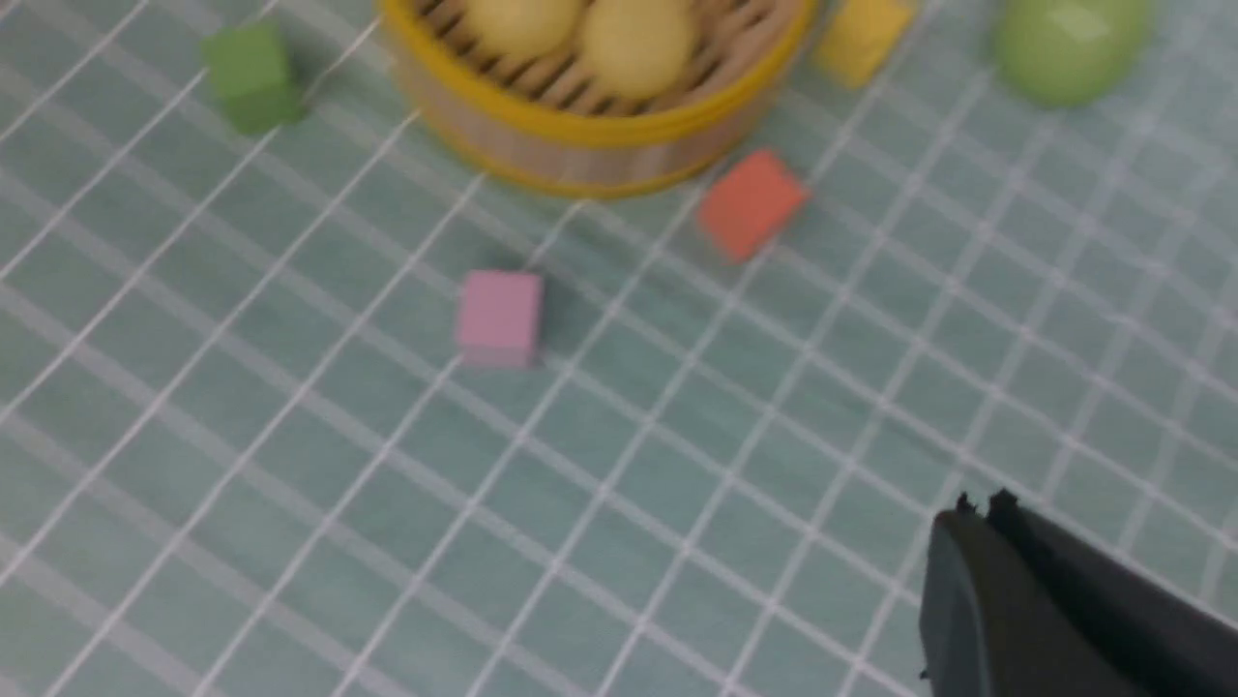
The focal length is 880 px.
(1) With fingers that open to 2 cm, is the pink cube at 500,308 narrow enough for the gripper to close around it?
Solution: no
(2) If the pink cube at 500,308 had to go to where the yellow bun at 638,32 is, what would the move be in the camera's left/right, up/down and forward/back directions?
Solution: right by 6.5 cm, up by 13.1 cm, forward by 0.4 cm
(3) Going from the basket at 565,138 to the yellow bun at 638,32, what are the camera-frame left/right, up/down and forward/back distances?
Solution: right by 3.4 cm, up by 5.3 cm, forward by 1.2 cm
